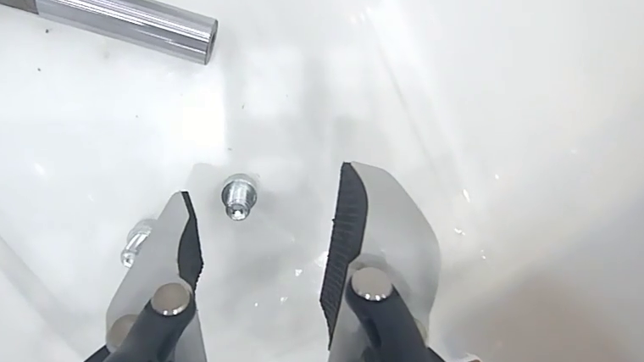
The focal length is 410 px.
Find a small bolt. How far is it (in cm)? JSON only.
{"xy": [238, 197], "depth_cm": 15.3}
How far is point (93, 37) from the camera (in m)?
0.137
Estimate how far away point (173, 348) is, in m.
0.078
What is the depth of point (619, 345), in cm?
18.0
